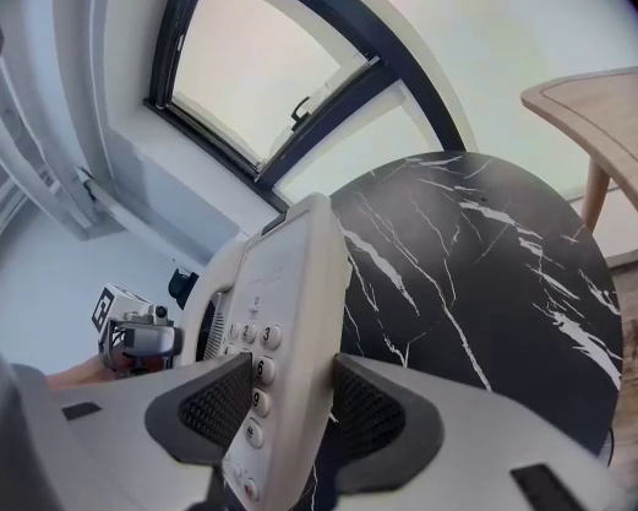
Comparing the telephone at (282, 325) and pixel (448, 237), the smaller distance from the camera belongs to the telephone at (282, 325).
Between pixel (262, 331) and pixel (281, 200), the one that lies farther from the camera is pixel (281, 200).
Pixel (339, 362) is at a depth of 9 centimeters.
